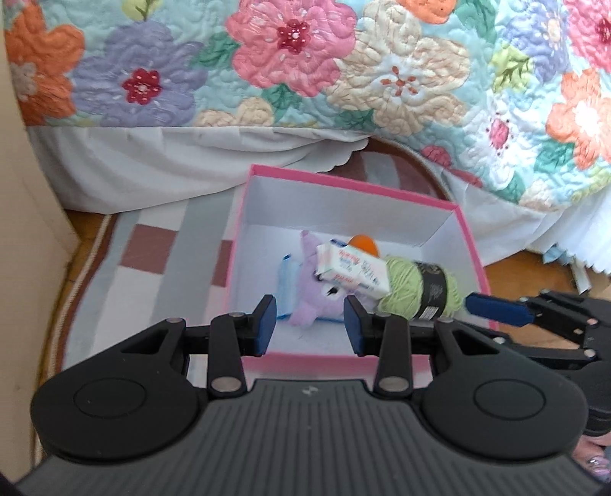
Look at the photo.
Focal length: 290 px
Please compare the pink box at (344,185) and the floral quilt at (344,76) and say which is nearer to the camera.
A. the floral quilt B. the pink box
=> A
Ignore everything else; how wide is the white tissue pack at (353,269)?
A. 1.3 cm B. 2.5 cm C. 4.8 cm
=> C
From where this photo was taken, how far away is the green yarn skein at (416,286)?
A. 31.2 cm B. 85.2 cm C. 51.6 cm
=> A
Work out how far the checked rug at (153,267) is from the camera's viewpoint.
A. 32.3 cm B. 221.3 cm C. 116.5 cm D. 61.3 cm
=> A
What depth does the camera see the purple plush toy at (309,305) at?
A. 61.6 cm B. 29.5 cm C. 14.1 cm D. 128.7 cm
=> B
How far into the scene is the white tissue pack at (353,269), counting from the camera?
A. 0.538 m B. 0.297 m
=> B
